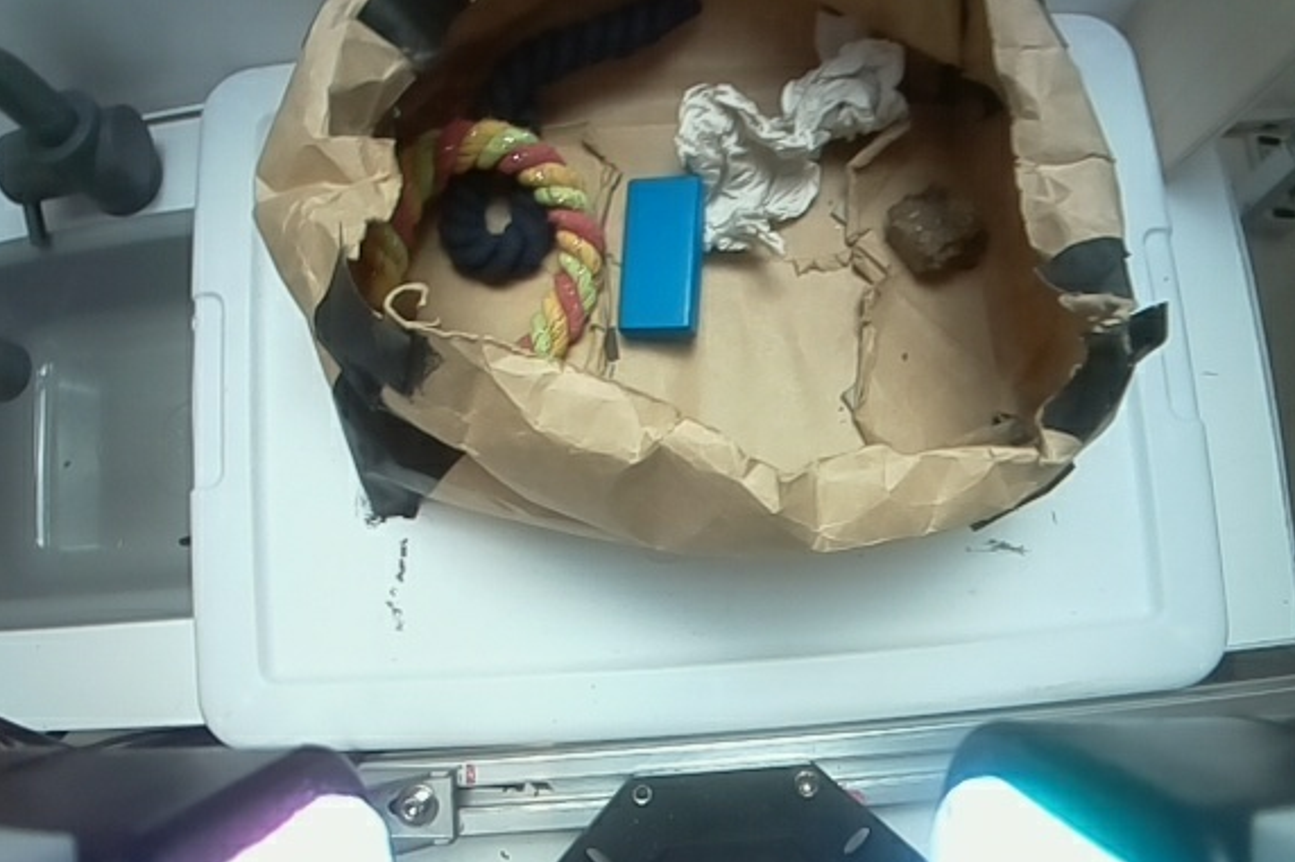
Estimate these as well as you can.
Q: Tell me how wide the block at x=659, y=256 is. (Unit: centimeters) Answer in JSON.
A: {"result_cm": 3.0}
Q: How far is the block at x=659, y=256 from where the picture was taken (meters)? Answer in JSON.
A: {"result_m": 0.290}
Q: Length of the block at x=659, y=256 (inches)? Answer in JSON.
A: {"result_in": 2.5}
